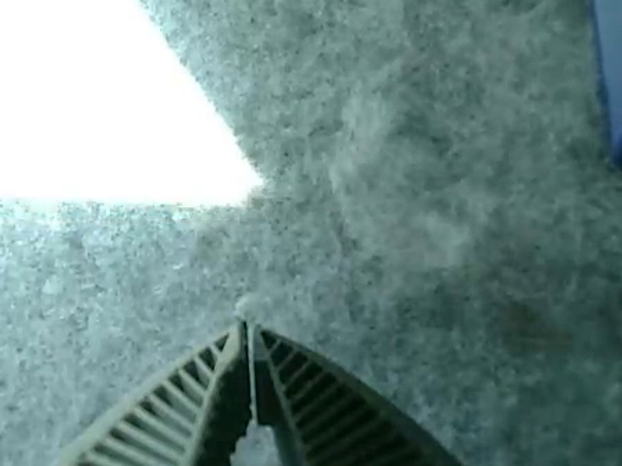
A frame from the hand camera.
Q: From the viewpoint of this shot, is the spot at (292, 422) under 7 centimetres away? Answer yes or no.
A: no
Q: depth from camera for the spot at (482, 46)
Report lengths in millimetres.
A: 146
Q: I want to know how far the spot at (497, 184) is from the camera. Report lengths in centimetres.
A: 13.9
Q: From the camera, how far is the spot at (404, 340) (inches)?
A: 5.5
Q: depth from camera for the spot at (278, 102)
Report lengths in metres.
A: 0.160
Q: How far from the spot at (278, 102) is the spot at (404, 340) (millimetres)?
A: 67
